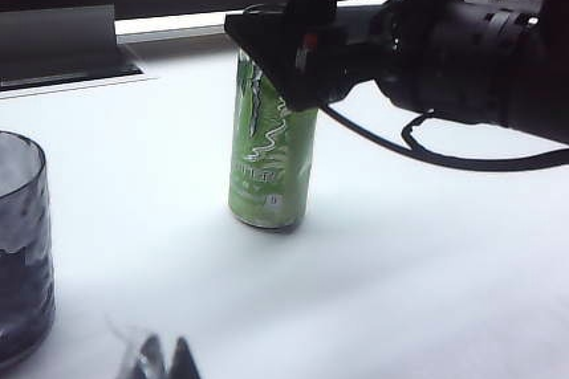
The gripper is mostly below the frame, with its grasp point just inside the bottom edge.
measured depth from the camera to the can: 380mm.
